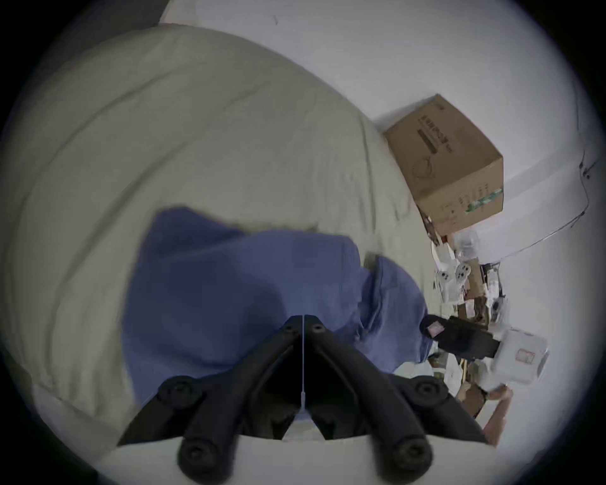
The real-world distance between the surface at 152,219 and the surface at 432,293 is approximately 65.4 centimetres.
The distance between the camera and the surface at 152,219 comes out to 11.1 centimetres.
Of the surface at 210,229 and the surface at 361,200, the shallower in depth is the surface at 210,229.
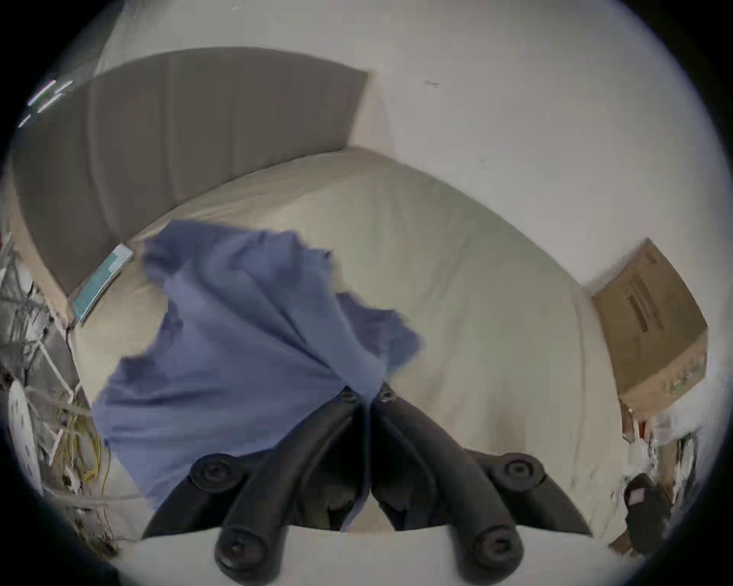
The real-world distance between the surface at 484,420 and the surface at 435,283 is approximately 25.0 centimetres.
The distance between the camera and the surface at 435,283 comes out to 39.1 centimetres.
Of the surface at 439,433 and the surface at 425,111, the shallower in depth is the surface at 439,433.
